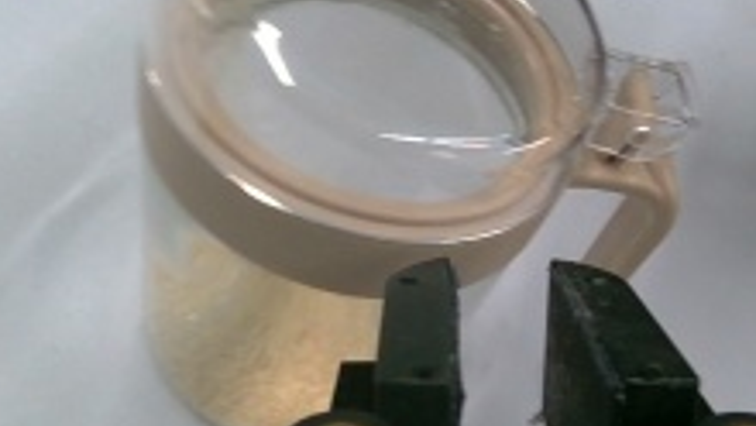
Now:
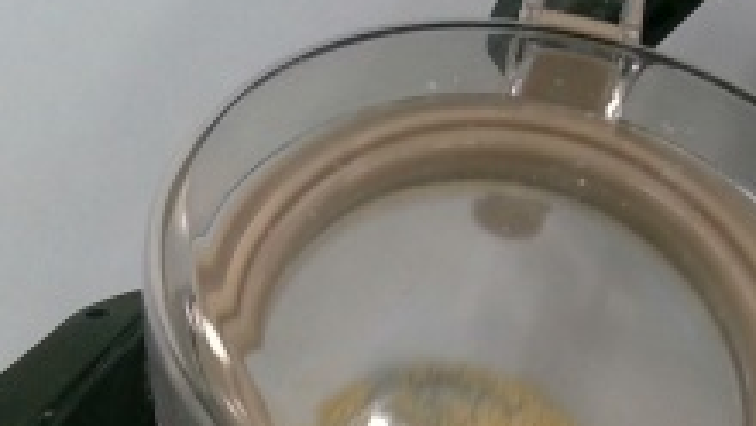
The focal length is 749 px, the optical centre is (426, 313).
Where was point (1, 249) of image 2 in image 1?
out of view
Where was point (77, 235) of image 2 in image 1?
out of view
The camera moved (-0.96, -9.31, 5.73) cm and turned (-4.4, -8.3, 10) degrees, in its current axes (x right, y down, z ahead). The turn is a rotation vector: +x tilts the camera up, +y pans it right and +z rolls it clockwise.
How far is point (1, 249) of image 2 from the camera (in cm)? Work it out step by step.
Same point in image 1: out of view, so can't triangulate
Estimated depth ≈ 19.4 cm
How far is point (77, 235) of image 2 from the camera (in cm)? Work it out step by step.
Same point in image 1: out of view, so can't triangulate
Estimated depth ≈ 19.8 cm
